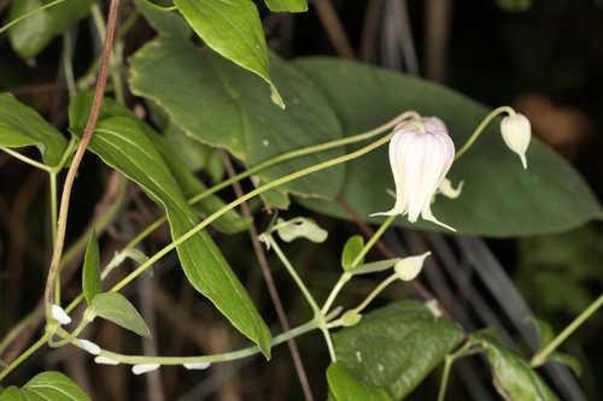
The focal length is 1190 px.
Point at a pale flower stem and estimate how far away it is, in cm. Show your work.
Position in the image: (356, 263)
Opposite edges: (322, 312), (391, 216)
Apparent size = √((391 − 322)² + (312 − 216)²) = 118 px
True size ≈ 2.7 cm
Distance from the camera = focal length × true size / apparent size = 1190 × 2.7 / 118 = 27.2 cm
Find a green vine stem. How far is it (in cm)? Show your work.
Position in the image: (243, 200)
Opposite edges: (69, 306), (392, 133)
Apparent size = √((392 − 69)² + (306 − 133)²) = 366 px
True size ≈ 7.6 cm
Distance from the camera = focal length × true size / apparent size = 1190 × 7.6 / 366 = 24.7 cm
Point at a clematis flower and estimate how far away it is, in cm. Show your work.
Position in the image: (419, 167)
Opposite edges: (411, 222), (427, 117)
Apparent size = √((427 − 411)² + (222 − 117)²) = 106 px
True size ≈ 2.2 cm
Distance from the camera = focal length × true size / apparent size = 1190 × 2.2 / 106 = 24.7 cm
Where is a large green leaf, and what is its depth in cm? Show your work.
Position in the image: (182, 218)
Opposite edges: (107, 119), (269, 353)
Apparent size = √((269 − 107)² + (353 − 119)²) = 285 px
True size ≈ 6.0 cm
Distance from the camera = focal length × true size / apparent size = 1190 × 6.0 / 285 = 25.1 cm
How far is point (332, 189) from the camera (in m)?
0.32
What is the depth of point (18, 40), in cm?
34.3
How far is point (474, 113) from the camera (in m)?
0.39
